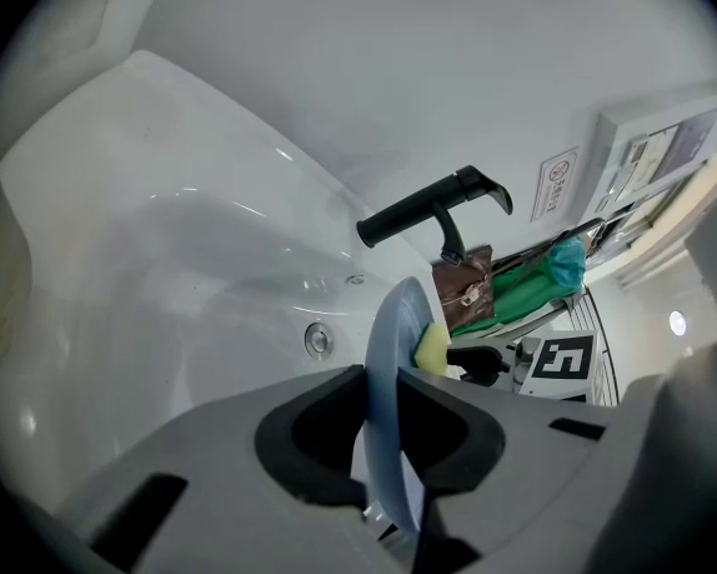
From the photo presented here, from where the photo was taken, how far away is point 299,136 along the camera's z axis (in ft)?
0.66

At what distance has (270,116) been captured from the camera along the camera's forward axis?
0.17 m

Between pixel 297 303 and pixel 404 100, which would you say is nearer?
pixel 404 100

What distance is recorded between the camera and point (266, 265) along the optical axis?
201mm

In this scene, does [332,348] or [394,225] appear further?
[332,348]

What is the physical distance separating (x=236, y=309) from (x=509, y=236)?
0.71m

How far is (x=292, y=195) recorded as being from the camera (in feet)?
0.60

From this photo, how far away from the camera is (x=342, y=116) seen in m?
0.19

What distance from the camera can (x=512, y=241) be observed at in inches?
19.87

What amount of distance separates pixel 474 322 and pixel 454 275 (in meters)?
0.29

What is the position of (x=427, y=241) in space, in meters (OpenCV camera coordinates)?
(0.183, -0.119, 0.469)

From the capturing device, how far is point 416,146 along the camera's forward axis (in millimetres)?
235

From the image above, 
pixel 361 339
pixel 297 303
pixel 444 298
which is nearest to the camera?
pixel 297 303

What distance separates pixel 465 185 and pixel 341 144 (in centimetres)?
17.5

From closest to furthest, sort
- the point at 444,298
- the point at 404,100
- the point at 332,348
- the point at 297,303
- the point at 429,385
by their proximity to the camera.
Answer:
1. the point at 429,385
2. the point at 404,100
3. the point at 297,303
4. the point at 332,348
5. the point at 444,298

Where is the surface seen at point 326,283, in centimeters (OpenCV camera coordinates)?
(-4.5, -0.5, 26.6)

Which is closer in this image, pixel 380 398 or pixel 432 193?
pixel 380 398

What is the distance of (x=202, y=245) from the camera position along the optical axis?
14.8 centimetres

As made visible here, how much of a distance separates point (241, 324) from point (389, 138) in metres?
0.31

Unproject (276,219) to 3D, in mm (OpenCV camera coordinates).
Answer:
(-77, -62, 164)

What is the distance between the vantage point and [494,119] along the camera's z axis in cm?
18.2

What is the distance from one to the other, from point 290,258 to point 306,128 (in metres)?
0.17
